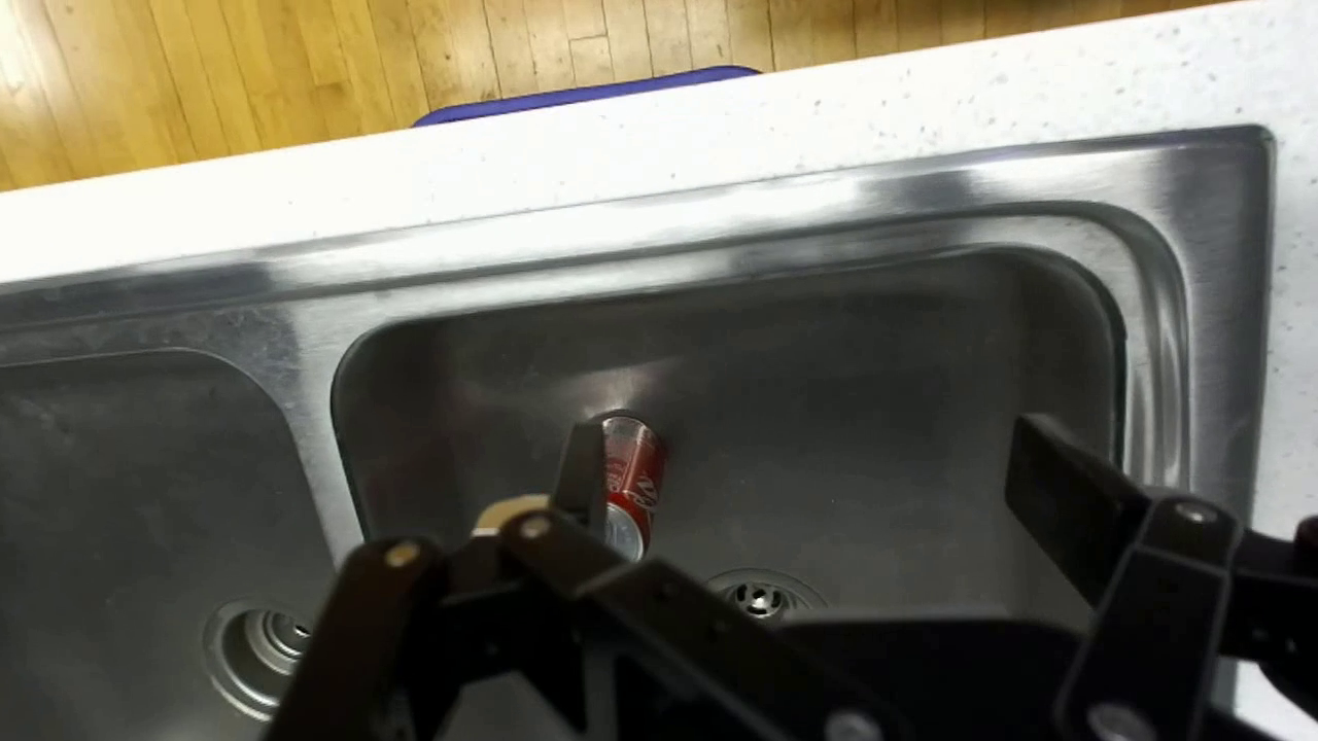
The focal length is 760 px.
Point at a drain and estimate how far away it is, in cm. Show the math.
Location: (253, 636)
Opposite edges: (225, 698), (270, 609)
Size in pixels = √((270 - 225)² + (698 - 609)²) = 100 px
Actual size ≈ 7.8 cm
Depth = focal length · actual size / size in pixels = 760 · 7.8 / 100 = 59.3 cm
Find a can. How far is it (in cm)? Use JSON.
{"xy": [633, 446], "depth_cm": 46.7}
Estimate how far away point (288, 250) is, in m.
0.328
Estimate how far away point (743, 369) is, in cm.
46.6
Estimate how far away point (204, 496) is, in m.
0.509
